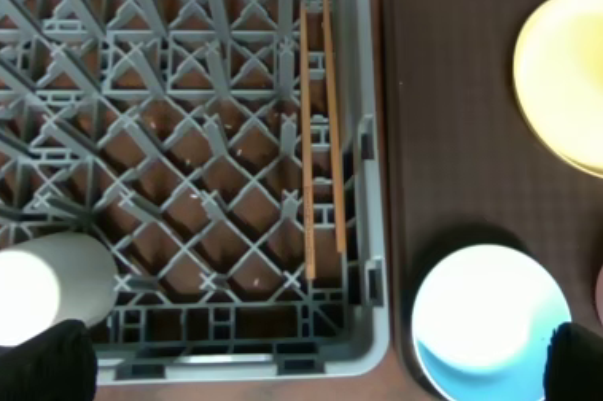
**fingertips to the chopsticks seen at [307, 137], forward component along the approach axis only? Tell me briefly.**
326 mm from the fingertips.

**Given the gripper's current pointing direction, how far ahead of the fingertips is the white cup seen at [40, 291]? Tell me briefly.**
Close to 171 mm.

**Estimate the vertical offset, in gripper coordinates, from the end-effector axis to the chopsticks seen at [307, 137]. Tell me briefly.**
The gripper should go 93 mm down.

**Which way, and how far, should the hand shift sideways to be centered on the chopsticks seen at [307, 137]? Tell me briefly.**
Should be 5 mm left.

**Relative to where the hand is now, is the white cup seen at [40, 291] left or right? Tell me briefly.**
Easy: left.

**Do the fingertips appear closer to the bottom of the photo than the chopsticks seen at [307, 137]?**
Yes.

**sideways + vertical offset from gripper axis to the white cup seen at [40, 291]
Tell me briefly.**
It's 162 mm left and 128 mm down.

